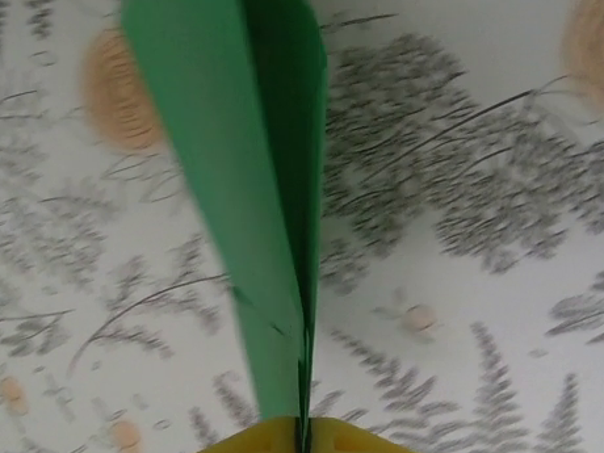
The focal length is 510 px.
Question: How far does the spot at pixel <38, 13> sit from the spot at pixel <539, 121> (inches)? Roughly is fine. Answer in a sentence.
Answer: A straight line from the spot at pixel <539, 121> to the spot at pixel <38, 13> would be 6 in long.

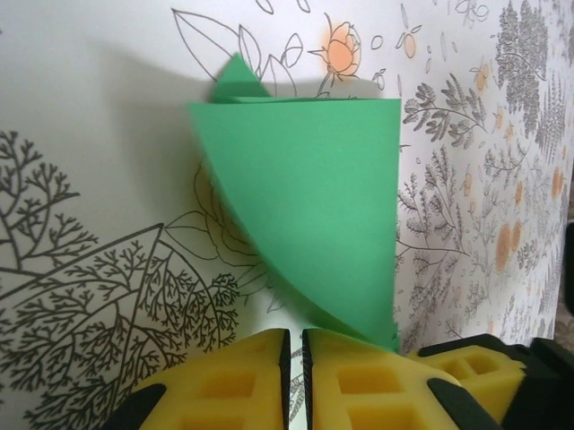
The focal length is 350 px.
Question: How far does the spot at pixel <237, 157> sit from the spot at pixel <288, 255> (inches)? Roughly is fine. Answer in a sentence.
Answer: A straight line from the spot at pixel <288, 255> to the spot at pixel <237, 157> would be 1 in long.

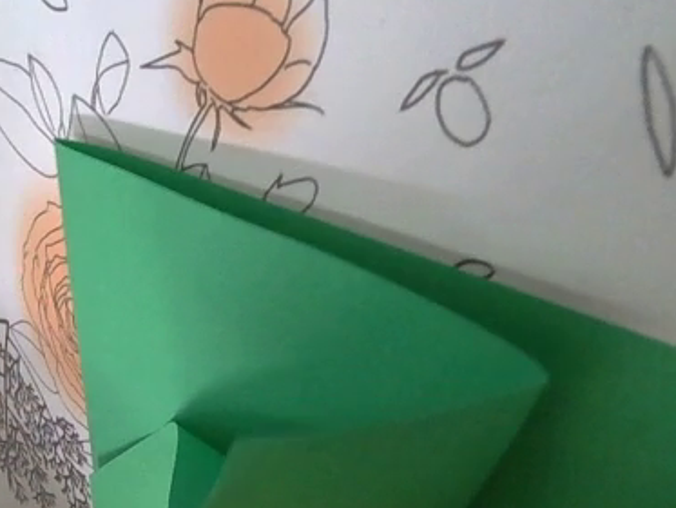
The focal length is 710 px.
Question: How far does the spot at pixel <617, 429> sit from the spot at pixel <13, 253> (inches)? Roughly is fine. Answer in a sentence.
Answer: A straight line from the spot at pixel <13, 253> to the spot at pixel <617, 429> would be 4 in long.

